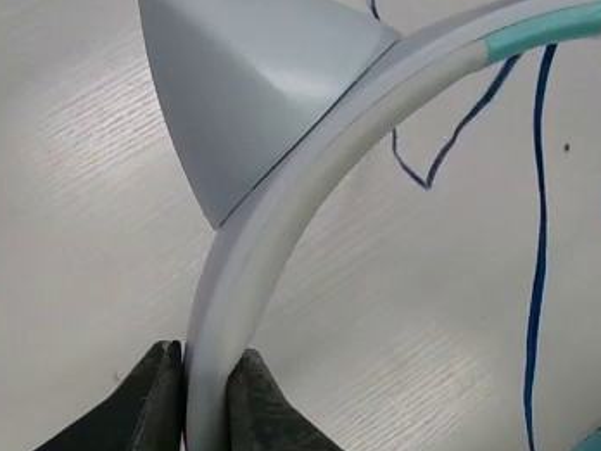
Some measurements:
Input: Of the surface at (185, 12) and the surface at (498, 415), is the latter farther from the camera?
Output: Yep
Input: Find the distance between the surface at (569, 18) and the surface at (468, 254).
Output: 11.8in
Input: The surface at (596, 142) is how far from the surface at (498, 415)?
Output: 7.1in
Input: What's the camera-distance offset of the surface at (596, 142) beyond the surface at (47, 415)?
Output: 4.4in
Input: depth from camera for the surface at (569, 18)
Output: 4.7in
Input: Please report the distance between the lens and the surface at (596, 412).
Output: 16.5in
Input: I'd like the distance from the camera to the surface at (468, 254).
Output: 16.2in
